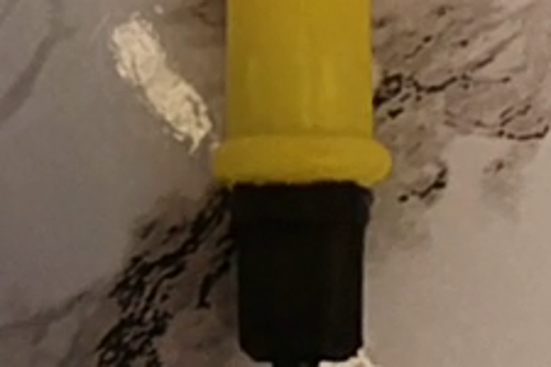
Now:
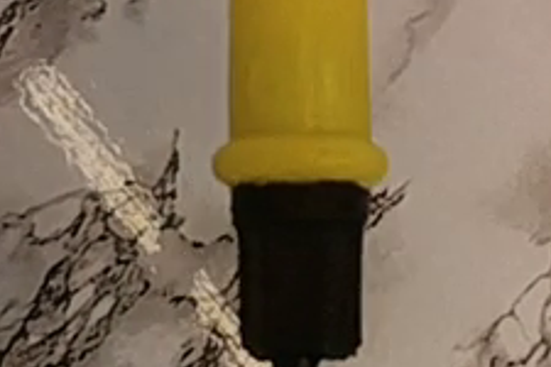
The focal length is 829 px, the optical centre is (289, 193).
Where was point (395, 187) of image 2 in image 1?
out of view
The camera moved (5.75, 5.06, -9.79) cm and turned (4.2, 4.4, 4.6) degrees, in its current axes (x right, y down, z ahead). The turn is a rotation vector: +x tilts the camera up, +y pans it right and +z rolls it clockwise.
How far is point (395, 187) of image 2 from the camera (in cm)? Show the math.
Match in image 1: out of view, so can't triangulate
Depth: about 20.9 cm
